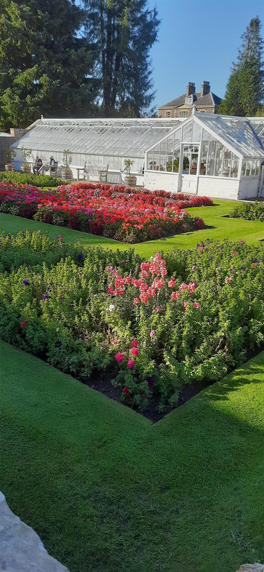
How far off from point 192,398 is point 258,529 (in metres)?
1.38

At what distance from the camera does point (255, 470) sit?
3.12 metres

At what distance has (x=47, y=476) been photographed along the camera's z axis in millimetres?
3000

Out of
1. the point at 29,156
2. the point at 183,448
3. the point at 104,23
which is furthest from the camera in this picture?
the point at 104,23

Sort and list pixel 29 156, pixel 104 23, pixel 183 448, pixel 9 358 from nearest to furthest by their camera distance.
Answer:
pixel 183 448 < pixel 9 358 < pixel 29 156 < pixel 104 23

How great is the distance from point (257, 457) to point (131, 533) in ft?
3.90

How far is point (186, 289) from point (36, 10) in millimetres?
40375

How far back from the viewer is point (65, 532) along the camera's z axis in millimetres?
2598

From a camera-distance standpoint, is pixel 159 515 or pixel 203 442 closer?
pixel 159 515

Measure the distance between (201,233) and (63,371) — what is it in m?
7.69

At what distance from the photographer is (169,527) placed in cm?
265

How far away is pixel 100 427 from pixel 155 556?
117 centimetres

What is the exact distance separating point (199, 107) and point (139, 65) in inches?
321

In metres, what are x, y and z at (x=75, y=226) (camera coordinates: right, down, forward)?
(-1.56, -1.66, 11.61)

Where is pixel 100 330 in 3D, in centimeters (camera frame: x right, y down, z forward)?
(-37, 52, 482)

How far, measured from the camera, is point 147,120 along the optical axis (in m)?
24.9

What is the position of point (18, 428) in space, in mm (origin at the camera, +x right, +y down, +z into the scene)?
(-941, 1180, 3469)

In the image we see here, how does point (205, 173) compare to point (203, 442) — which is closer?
point (203, 442)

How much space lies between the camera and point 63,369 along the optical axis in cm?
438

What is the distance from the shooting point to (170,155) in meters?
20.2

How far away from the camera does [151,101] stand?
45.2 m

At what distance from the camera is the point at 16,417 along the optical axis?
3594 millimetres

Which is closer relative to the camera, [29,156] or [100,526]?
[100,526]
